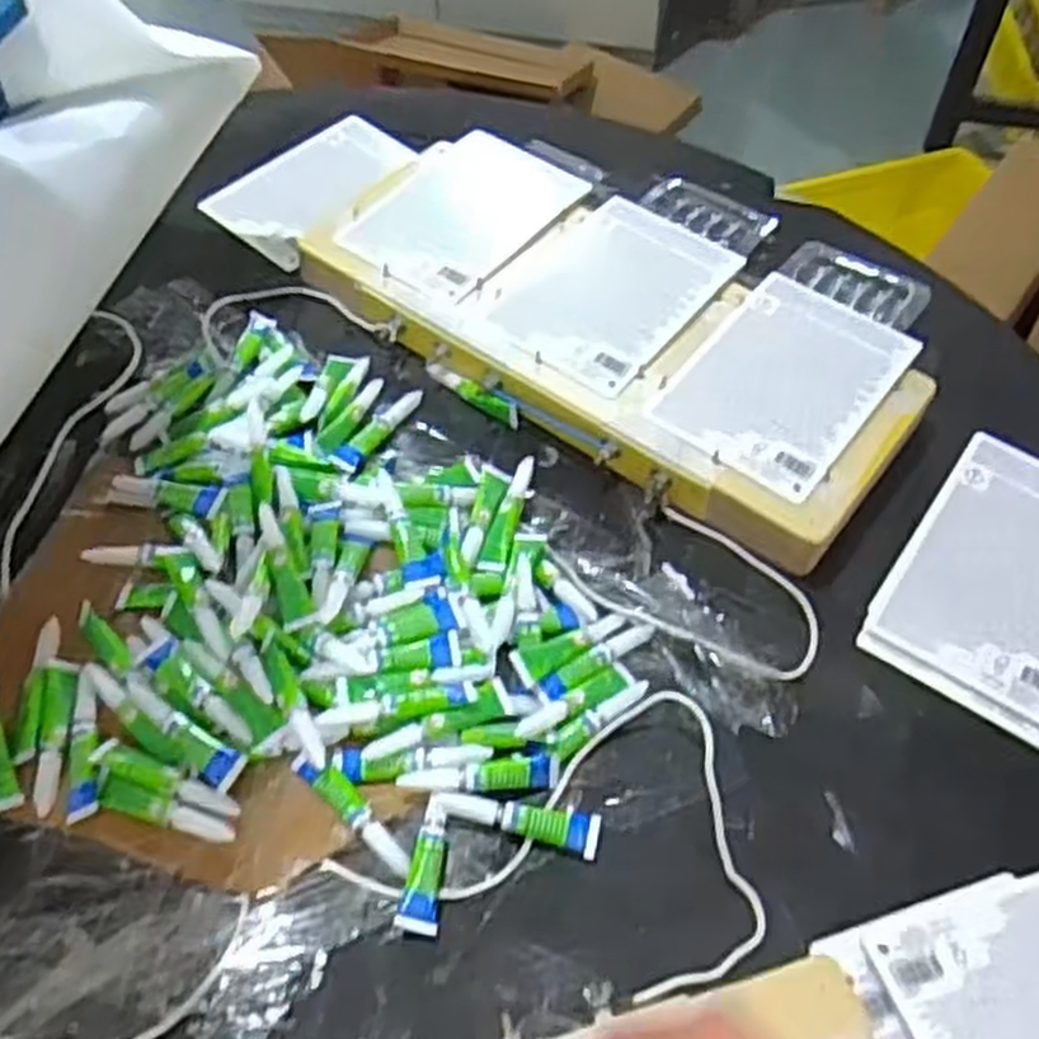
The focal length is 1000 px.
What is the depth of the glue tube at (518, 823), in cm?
51.0
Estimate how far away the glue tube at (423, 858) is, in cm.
49.6
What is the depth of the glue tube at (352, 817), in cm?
50.4
